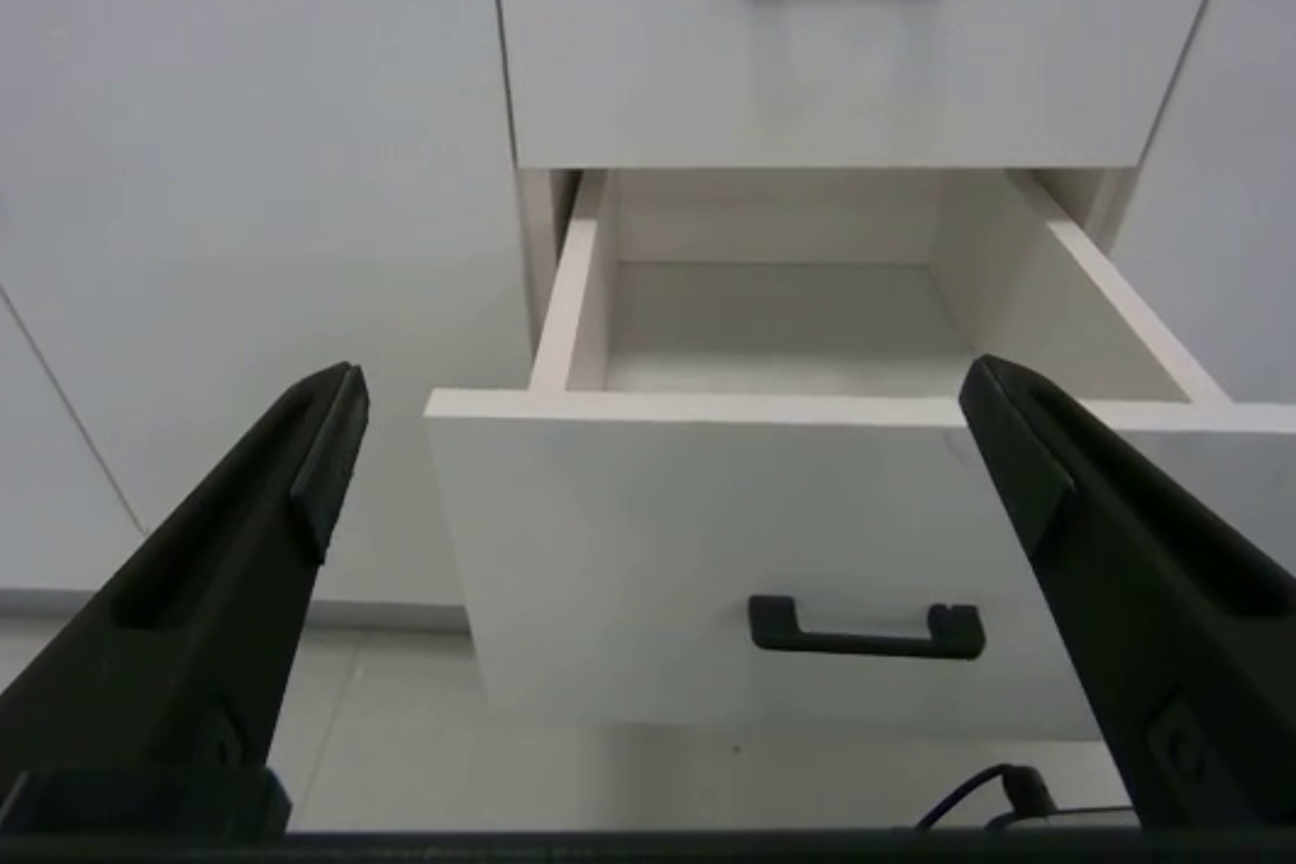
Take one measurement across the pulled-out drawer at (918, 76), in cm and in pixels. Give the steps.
Physical size ≈ 37.8 cm
Edge pixels: (511, 76), (1172, 76)
Size in pixels = 1172 - 511 = 661 px
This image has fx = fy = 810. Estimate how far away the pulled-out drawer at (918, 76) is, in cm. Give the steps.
Depth = focal length × physical size / size in pixels = 810 × 37.8 / 661 = 46.3 cm
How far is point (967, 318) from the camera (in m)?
0.645
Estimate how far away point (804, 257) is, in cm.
74.5
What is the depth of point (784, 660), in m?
0.384
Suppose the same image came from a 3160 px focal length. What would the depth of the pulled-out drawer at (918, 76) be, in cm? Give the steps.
Depth = focal length × physical size / size in pixels = 3160 × 37.8 / 661 = 180.7 cm
